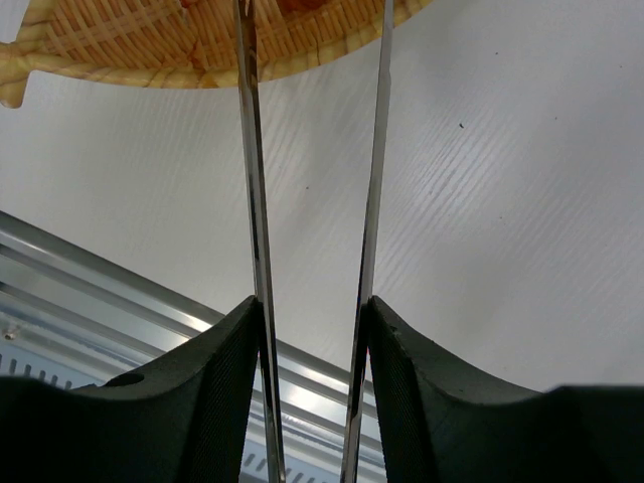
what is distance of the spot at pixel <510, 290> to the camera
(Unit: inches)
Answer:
9.8 inches.
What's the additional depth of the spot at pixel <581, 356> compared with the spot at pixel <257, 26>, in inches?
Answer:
3.1 inches.
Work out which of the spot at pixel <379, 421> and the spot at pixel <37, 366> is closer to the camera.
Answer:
The spot at pixel <379, 421>.
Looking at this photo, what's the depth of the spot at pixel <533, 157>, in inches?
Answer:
8.4 inches.
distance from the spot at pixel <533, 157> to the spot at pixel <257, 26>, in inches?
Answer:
6.3 inches.
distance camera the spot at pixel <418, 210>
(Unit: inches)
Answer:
9.1 inches.
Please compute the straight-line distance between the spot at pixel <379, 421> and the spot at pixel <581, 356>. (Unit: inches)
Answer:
8.5 inches.
